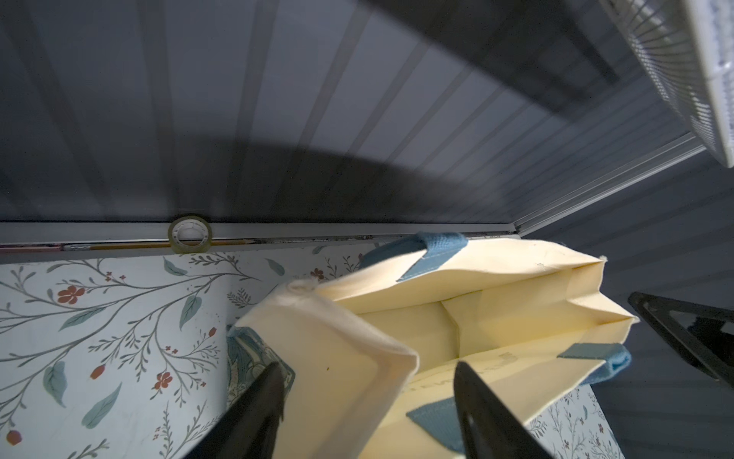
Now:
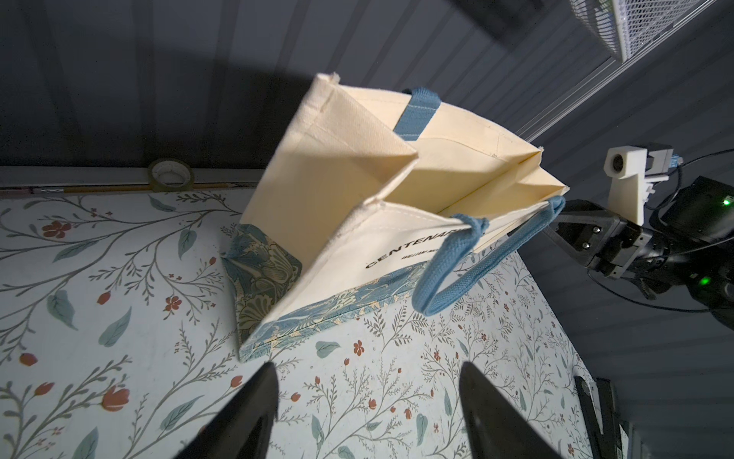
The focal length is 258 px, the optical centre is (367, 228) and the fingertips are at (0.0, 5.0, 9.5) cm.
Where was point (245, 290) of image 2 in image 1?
[240, 377]
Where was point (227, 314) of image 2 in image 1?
[215, 396]
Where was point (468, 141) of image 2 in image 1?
[507, 256]
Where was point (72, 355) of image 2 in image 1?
[54, 435]
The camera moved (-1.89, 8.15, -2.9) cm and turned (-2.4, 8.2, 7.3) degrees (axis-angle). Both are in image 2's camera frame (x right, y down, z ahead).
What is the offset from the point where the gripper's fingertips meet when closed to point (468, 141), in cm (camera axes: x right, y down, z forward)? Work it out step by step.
Match in image 1: (507, 256)
Lens distortion: small
With the camera's turn undone = (507, 256) rotated by (2.4, -8.2, -7.3) degrees = (464, 229)
Shift in y = 229 - 141 = 88 px
Pixels from centre = 229 - 228 = 1 px
Depth = (focal length * move down - pixels from centre * move ahead) / shift = (258 * 8.15 - 1 * (-2.9)) / 88 = (2102.7 - (-2.9)) / 88 = 2105.6 / 88 = 23.9 cm
Right of the camera ≈ 9.4 cm
Down from the camera ≈ -7.6 cm
Offset = (right, down, depth) - fingertips = (9.4, -7.6, 23.9) - (0.0, 5.0, 9.5) = (9.4, -12.6, 14.4) cm
Between the fingers? no
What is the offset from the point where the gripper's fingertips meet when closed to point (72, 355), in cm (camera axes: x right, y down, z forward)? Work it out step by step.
Match in image 1: (54, 435)
Lens distortion: small
With the camera's turn undone = (54, 435) rotated by (2.4, -8.2, -7.3) degrees = (-4, 504)
Shift in y = 504 - 355 = 149 px
Pixels from centre = 504 - 228 = 276 px
Depth = (focal length * move down - pixels from centre * move ahead) / shift = (258 * 8.15 - 276 * (-2.9)) / 149 = (2102.7 - (-800.4)) / 149 = 2903.1 / 149 = 19.5 cm
Right of the camera ≈ -22.4 cm
Down from the camera ≈ 9.0 cm
Offset = (right, down, depth) - fingertips = (-22.4, 9.0, 19.5) - (0.0, 5.0, 9.5) = (-22.4, 4.0, 10.0) cm
Between the fingers? no
